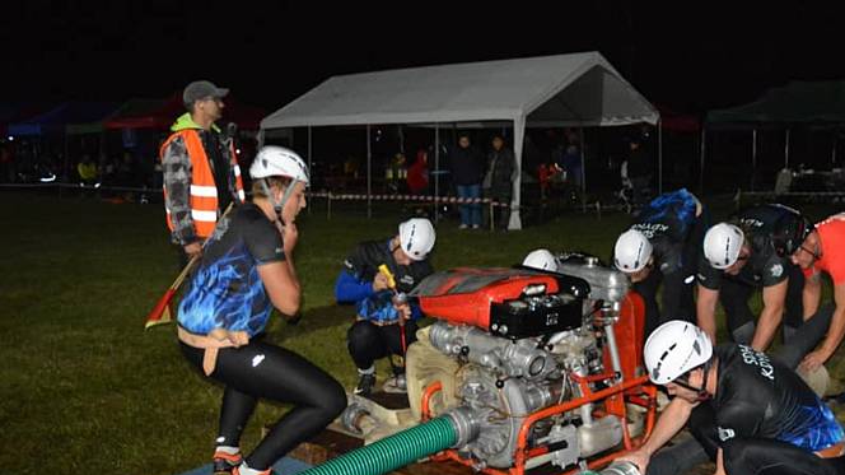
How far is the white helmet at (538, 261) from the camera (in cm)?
516.8
